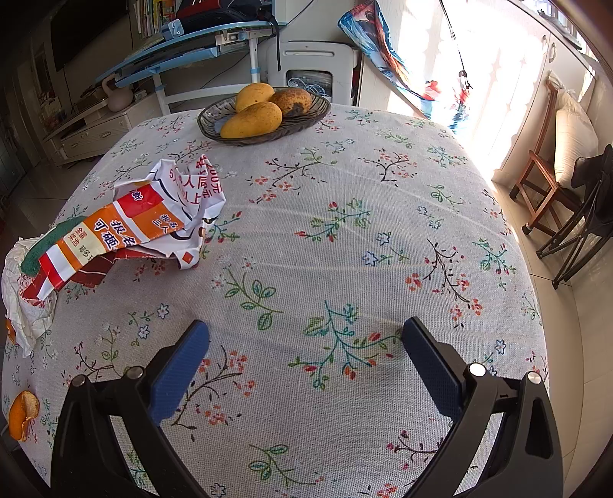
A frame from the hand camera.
Of the surface at <444, 410> and the surface at <302, 430>, the one farther from the camera is the surface at <302, 430>.
The distance from the camera to the surface at <423, 348> is 85 millimeters.
Looking through the camera, the surface at <213, 420> is about 84 millimeters away.
The surface at <405, 118> sits 245 millimeters from the camera.
